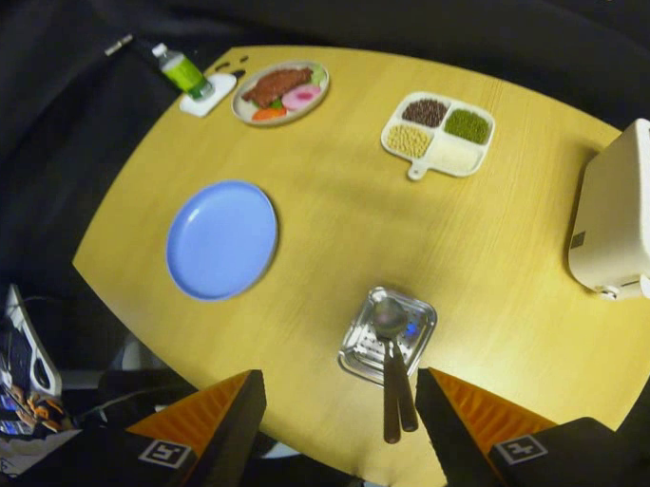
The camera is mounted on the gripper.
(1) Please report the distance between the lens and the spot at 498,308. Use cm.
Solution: 34.5 cm.
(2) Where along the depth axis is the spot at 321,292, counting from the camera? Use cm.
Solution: 41.1 cm.
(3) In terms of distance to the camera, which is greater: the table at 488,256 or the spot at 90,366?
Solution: The spot at 90,366.
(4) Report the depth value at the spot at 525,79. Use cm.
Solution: 44.1 cm.
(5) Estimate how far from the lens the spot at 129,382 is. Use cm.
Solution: 79.4 cm.
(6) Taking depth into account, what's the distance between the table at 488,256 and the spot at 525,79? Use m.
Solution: 0.447 m.
